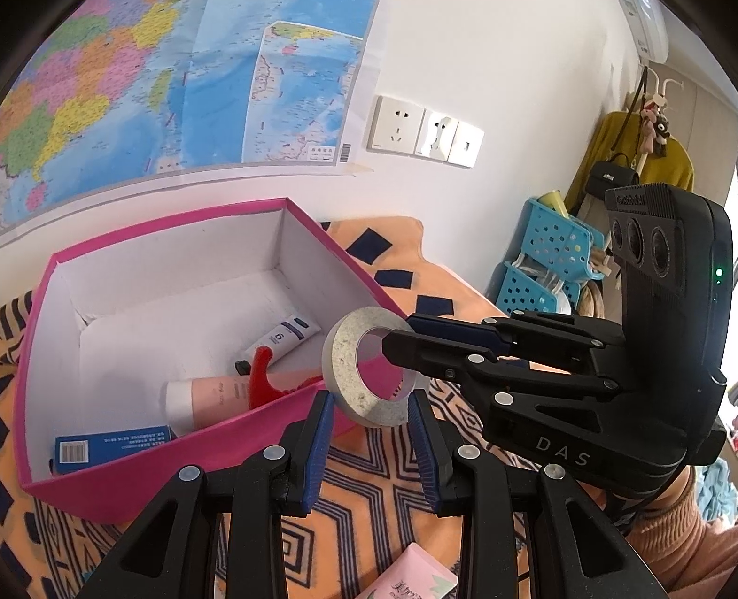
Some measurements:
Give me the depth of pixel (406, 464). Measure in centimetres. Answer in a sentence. Pixel (406, 464) is at a depth of 21.8 cm.
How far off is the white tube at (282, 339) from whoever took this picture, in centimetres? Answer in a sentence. The distance from the camera to the white tube at (282, 339) is 27.3 cm.
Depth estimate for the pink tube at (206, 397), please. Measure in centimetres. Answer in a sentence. The pink tube at (206, 397) appears at a camera distance of 19.0 cm.
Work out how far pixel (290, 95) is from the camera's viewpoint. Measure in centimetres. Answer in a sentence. From the lens, pixel (290, 95) is about 27.4 cm away.
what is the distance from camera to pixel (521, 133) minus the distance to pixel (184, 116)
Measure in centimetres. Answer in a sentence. The camera's distance to pixel (521, 133) is greater than its distance to pixel (184, 116) by 31.0 cm.
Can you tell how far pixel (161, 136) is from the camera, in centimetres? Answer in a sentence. The distance between the lens and pixel (161, 136) is 21.6 cm.
